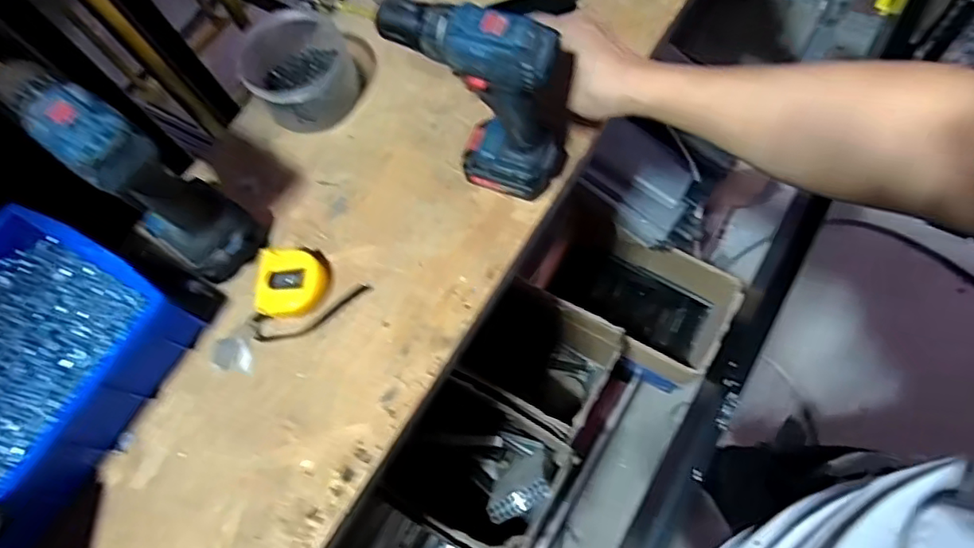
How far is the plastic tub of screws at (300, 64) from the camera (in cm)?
68.1
